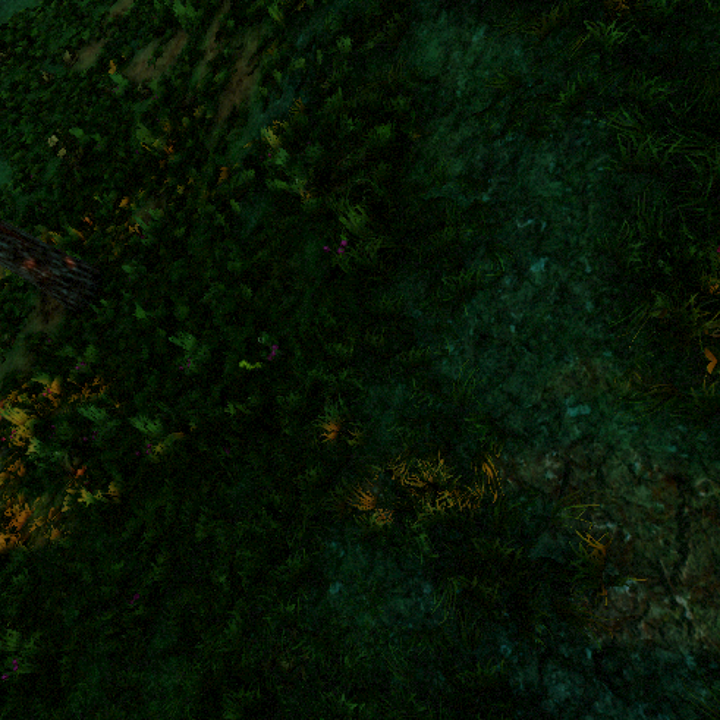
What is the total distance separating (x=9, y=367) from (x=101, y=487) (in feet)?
17.2

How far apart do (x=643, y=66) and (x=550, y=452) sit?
7.59 ft

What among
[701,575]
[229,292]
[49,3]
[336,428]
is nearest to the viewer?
[701,575]

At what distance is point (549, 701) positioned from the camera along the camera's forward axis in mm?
2558

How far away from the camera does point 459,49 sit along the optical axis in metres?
3.70

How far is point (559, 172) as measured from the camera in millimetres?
3066

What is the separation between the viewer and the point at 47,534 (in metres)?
4.85

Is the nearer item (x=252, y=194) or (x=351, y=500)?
(x=351, y=500)

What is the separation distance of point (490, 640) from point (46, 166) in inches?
524

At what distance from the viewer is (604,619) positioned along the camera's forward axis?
96.8 inches

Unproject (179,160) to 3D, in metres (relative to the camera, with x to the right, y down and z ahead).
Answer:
(-2.75, -3.01, 7.20)

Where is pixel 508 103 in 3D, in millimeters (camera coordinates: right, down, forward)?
(1018, -1764, 3361)

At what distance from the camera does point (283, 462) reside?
12.4ft

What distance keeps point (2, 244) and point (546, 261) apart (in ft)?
25.1

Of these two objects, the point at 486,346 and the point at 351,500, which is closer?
the point at 486,346

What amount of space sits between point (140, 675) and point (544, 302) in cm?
415

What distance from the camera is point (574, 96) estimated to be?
119 inches

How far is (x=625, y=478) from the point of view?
8.51ft

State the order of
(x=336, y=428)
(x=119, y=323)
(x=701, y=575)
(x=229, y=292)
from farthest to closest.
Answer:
(x=119, y=323)
(x=229, y=292)
(x=336, y=428)
(x=701, y=575)

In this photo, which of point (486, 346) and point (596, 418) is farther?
point (486, 346)

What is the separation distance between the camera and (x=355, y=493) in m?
3.37

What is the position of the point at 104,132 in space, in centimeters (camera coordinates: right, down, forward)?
(-567, -502, 1050)

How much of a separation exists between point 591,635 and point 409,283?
98.5 inches
